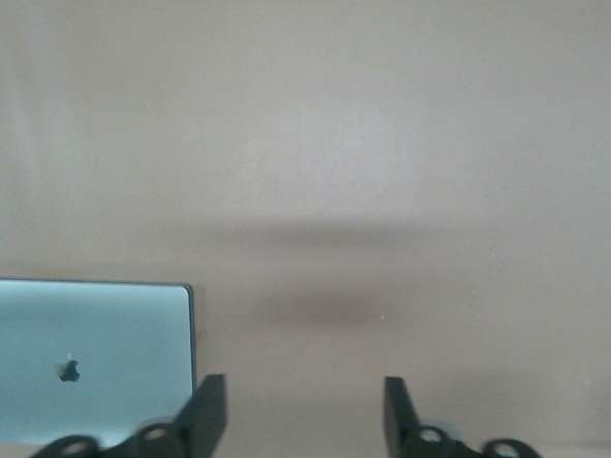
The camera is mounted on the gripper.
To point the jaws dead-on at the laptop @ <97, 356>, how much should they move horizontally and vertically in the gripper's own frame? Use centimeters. 27.4 centimeters to the left and 10.7 centimeters down
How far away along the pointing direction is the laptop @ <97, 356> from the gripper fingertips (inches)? ~12.3 inches
